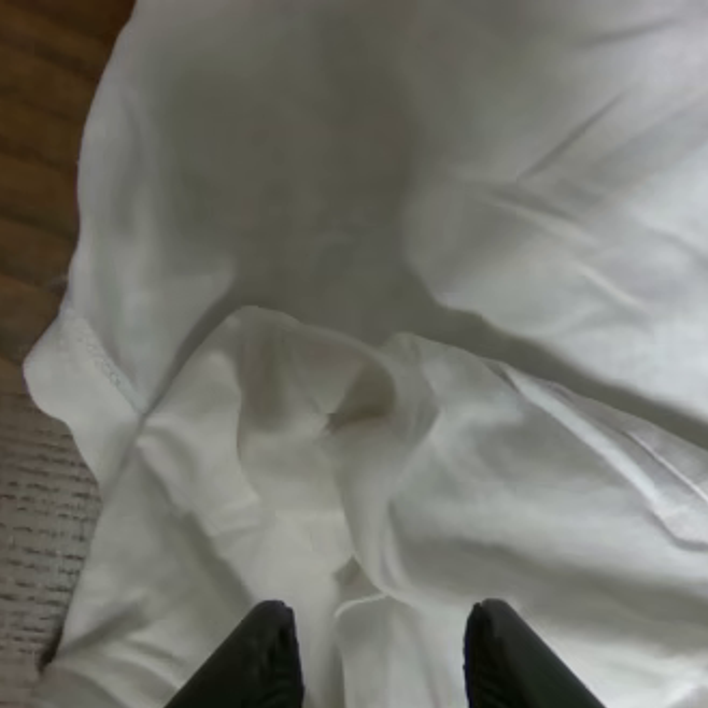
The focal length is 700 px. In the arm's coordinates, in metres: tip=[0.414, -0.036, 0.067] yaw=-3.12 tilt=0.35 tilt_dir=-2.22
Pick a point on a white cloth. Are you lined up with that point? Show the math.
White cloth: at (706, 205)
Where the gripper would land: (310, 468)
Gap right in the picture: about 0.101 m
Gap up in the picture: about 0.065 m
Picture right, in the arm's axes = (cos(yaw), sin(yaw)) = (cos(-3.12), sin(-3.12)) = (-1.000, -0.022)
Picture up, in the arm's axes = (-sin(yaw), cos(yaw)) = (0.022, -1.000)
Move = gap right * picture right + gap up * picture up = 0.101 * (-1.000, -0.022) + 0.065 * (0.022, -1.000) = (-0.100, -0.067) m
New position = tip + move = (0.414, -0.036) + (-0.100, -0.067) = (0.314, -0.103) m
Length of the move = sqrt((-0.100)^2 + (-0.067)^2) = 0.120 m
Lined up (within 0.02 m)? 0.120 >= 0.02, so no
